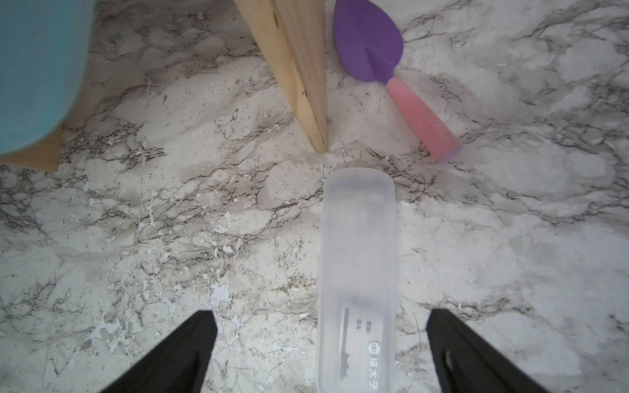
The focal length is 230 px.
(1) Compute the depth of the spot at pixel (145, 323) in camera coordinates. I need it in centimeters.
Solution: Around 27.7 cm.
(2) Are the camera and the spot at pixel (566, 193) separated by more than 50 cm?
Solution: No.
(3) Tell me how far into the scene the spot at pixel (290, 82) sits, measured from the camera. I need it in centimeters.
Solution: Around 13.3 cm.
(4) How far away from the viewer does the spot at pixel (71, 213) sit? I need it in centimeters.
Solution: Around 31.3 cm.
